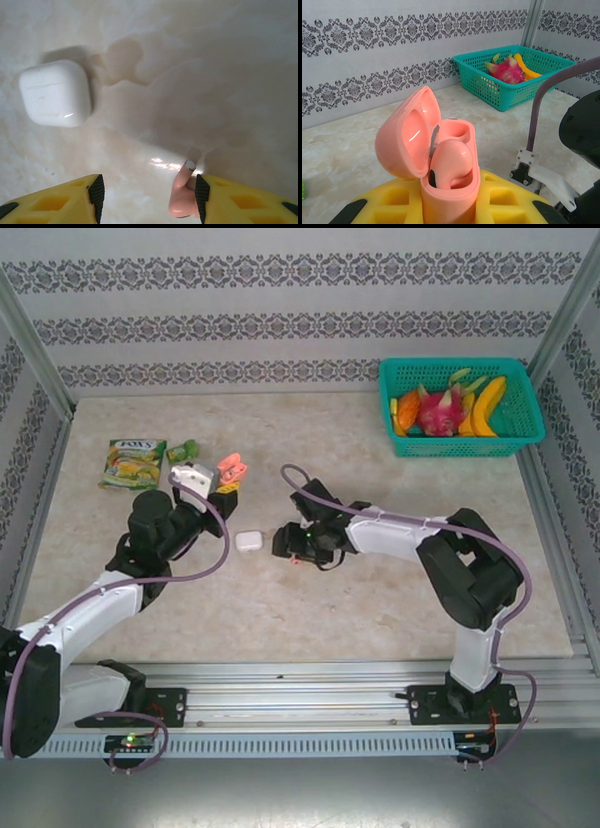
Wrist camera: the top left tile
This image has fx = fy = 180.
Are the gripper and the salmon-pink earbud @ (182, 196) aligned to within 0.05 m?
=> Yep.
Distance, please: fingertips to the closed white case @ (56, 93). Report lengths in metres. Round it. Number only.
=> 0.08
